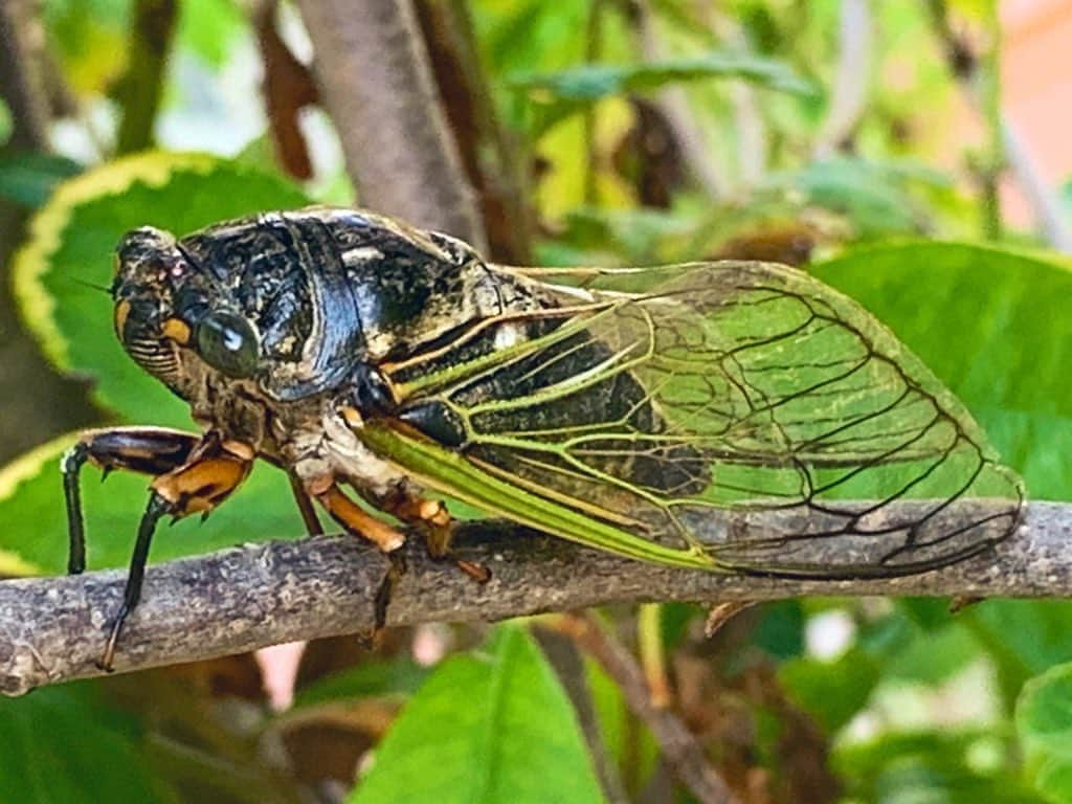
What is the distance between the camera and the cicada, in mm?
100

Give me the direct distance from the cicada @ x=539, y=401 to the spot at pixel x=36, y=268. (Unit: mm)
31

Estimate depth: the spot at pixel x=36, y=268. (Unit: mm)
114

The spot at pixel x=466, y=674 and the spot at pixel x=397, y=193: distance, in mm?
26

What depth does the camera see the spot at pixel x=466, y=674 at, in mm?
103

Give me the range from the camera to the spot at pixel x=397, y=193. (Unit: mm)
113

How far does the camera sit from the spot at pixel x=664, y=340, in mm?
103

